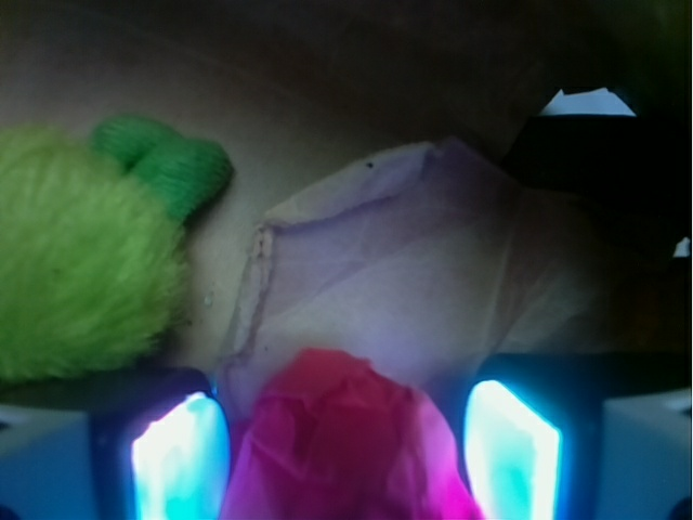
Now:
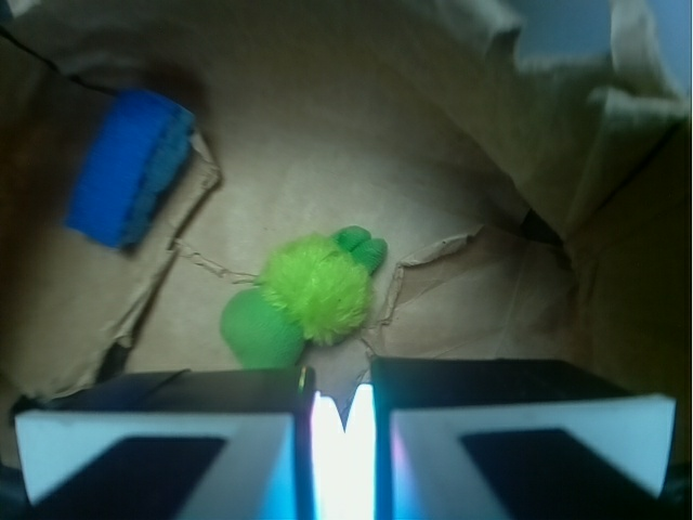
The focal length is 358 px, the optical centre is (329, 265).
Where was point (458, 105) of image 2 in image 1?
out of view
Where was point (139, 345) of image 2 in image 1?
out of view
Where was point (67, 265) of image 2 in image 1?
out of view
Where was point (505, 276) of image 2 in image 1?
[479, 255]
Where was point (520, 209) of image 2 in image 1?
[504, 127]
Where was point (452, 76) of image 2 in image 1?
out of view
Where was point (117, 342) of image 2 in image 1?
out of view
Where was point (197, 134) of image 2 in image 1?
out of view
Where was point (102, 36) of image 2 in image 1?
out of view
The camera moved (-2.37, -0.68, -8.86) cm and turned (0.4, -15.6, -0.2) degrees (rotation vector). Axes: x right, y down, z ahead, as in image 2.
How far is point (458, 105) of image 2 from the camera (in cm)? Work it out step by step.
Same point in image 1: out of view, so can't triangulate
Depth ~ 11.1 cm
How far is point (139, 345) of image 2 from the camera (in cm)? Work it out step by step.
Same point in image 1: out of view, so can't triangulate
Depth ~ 16.7 cm
